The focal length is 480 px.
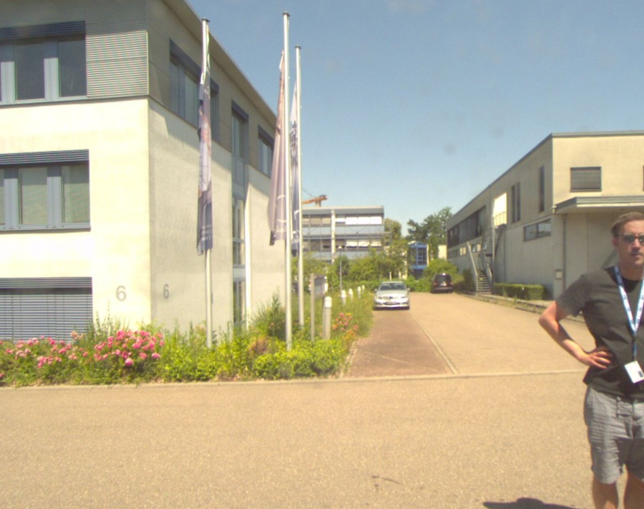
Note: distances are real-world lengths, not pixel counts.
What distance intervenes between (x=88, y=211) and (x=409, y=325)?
10359mm

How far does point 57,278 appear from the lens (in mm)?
12617

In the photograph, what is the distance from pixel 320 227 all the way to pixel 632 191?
39198mm

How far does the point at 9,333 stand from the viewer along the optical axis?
1296 centimetres

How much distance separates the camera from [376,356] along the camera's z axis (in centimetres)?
1042

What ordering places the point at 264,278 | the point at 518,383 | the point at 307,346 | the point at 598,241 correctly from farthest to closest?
the point at 598,241, the point at 264,278, the point at 307,346, the point at 518,383

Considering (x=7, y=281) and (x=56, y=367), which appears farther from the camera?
(x=7, y=281)

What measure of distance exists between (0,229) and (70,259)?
11.0ft

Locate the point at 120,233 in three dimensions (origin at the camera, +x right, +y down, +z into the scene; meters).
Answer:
(-4.97, -0.49, 12.34)

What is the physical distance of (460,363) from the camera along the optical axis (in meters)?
9.14

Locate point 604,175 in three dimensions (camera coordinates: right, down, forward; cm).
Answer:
(1535, -424, 2568)

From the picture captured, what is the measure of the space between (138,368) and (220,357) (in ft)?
4.99

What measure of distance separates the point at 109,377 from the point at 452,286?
3808 cm

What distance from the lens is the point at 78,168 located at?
12735mm

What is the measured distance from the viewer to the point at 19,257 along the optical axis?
12827 mm

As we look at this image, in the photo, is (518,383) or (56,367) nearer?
(518,383)

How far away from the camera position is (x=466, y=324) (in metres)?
16.5

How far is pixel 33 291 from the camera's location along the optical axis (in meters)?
12.8

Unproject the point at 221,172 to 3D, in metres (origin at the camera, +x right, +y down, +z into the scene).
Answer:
(-3.35, -2.76, 16.91)

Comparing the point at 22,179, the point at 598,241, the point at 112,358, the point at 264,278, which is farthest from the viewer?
the point at 598,241

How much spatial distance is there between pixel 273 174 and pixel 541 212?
23771 millimetres

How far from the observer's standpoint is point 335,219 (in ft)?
198

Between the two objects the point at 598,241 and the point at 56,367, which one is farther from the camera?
the point at 598,241
